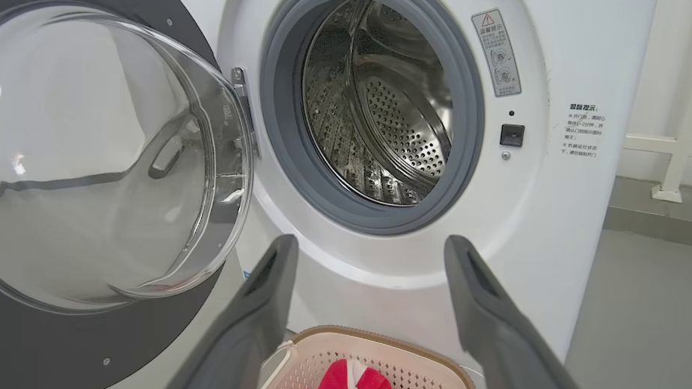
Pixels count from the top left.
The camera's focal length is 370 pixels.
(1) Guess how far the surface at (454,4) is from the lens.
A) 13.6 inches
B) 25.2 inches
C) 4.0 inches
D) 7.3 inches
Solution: A
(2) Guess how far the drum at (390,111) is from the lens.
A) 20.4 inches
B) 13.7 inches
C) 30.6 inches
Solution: C
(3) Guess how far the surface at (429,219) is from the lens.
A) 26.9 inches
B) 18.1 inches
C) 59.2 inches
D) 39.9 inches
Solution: B
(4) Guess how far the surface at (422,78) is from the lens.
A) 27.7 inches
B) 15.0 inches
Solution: A
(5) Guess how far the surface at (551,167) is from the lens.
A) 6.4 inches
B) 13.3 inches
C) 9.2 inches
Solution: B
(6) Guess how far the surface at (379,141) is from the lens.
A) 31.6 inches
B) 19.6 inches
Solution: A
